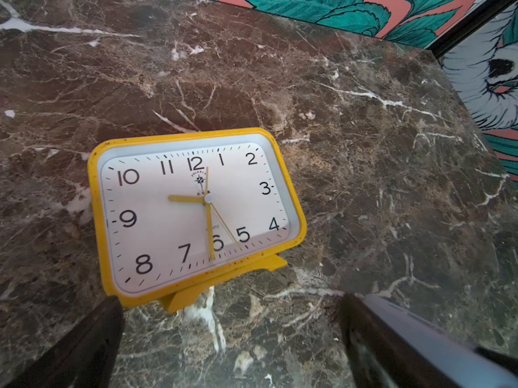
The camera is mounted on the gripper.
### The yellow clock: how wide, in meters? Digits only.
0.101

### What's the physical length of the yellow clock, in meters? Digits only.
0.144

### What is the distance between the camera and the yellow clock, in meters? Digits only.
0.170

